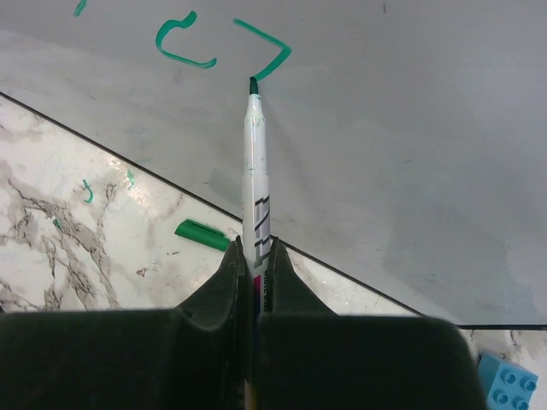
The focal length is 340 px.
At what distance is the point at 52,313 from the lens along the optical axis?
0.035m

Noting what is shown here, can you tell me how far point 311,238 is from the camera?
0.236 metres

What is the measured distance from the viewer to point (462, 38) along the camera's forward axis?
81mm

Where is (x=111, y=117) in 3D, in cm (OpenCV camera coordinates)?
(-10.4, -5.6, 21.0)

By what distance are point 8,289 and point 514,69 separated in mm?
343

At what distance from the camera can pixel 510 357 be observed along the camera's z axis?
27.7 centimetres

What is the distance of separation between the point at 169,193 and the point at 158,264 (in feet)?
0.188

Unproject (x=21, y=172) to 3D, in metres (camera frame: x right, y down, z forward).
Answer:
(-0.201, -0.028, 0.263)

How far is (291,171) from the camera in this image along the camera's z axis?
6.63 inches

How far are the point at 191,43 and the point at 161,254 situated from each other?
185 mm

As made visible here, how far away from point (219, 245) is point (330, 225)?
3.77 inches

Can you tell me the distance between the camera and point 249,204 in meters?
0.120

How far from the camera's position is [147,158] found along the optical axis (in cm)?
24.0

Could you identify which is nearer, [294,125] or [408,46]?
[408,46]

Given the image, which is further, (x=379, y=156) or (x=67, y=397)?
(x=379, y=156)

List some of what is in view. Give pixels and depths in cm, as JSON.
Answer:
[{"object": "thin marker", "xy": [254, 162], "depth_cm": 12.0}, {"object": "whiteboard", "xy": [411, 127], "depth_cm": 11.1}]

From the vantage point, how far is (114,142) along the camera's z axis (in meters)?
0.241

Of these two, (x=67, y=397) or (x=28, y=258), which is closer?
(x=67, y=397)
